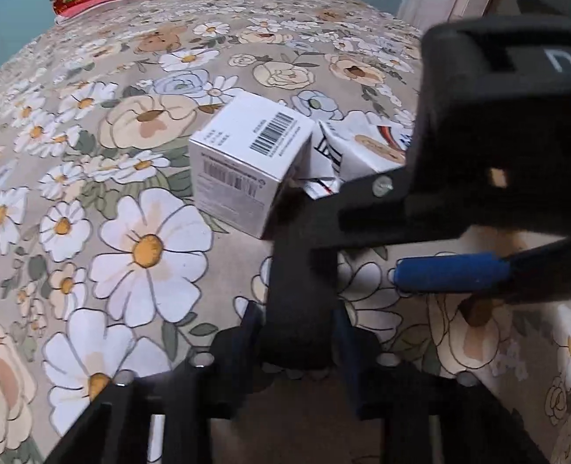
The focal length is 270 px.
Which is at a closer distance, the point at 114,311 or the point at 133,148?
the point at 114,311

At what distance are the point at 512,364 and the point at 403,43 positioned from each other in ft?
2.163

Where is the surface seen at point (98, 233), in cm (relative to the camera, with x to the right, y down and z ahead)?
(-10.9, -0.1, 12.8)

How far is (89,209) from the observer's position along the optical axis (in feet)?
0.443

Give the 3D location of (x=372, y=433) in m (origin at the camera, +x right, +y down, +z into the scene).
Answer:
(0.038, 0.091, 0.091)

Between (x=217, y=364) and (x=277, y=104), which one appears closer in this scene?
(x=217, y=364)

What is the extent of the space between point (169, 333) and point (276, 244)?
6.6 cm

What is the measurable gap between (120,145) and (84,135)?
5.1 centimetres

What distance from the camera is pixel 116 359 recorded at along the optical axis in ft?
0.317

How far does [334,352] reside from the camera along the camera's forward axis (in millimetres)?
94

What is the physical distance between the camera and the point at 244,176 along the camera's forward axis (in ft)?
0.354

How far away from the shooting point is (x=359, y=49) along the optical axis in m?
0.360

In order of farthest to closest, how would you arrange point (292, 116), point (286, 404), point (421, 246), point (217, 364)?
point (421, 246) > point (292, 116) > point (286, 404) > point (217, 364)

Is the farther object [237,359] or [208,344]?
[208,344]

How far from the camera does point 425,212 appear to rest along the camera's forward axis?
0.057m

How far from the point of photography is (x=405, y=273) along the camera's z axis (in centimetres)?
12.4

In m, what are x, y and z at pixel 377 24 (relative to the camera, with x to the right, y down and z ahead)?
(0.255, -0.606, 0.573)

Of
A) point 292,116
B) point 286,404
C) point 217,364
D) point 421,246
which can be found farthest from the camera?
point 421,246

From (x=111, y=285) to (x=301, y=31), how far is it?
0.481m

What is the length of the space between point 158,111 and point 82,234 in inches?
4.96

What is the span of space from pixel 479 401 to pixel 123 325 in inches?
5.69

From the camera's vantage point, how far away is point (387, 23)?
0.630 metres

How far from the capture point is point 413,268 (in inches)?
4.78
